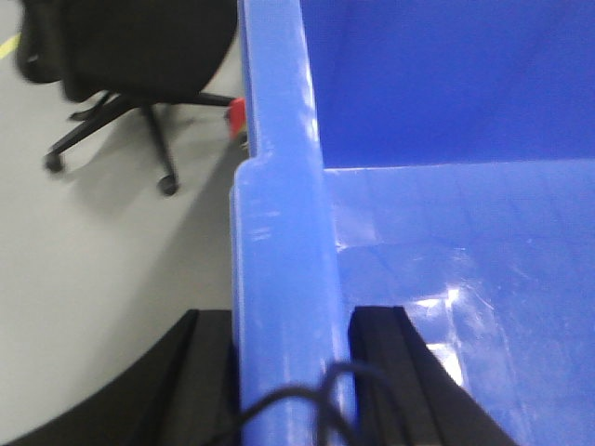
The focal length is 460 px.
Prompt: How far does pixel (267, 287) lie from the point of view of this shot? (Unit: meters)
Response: Roughly 0.104 m.

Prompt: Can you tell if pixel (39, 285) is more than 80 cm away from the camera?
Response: Yes.

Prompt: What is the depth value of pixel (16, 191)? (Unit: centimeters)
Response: Roughly 125.6 cm.

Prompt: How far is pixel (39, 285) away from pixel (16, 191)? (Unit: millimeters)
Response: Roughly 270 mm.

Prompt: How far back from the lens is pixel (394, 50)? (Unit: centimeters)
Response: Roughly 23.7 cm.

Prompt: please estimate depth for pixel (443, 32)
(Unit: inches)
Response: Roughly 9.3 in.

